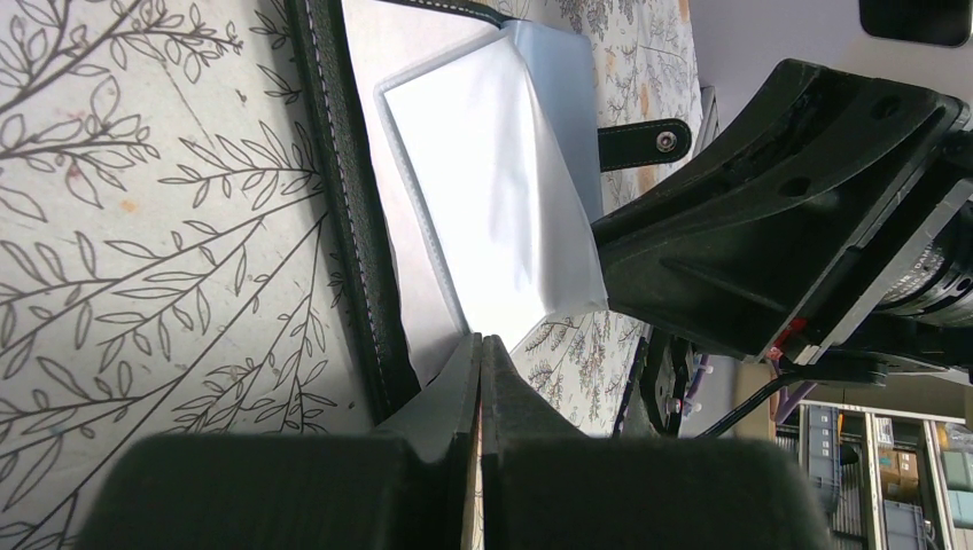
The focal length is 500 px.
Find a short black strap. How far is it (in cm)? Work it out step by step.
Position in the image: (653, 142)
Edges: (642, 123), (647, 164)
Span in the image = sqrt((647 - 642)**2 + (164 - 123)**2) = 41 px
True span ~ 1.9 cm
Depth = focal length * true span / span in the image = 500 * 1.9 / 41 = 23.2 cm
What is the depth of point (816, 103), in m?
0.173
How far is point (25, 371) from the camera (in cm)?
6.7
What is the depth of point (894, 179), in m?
0.146
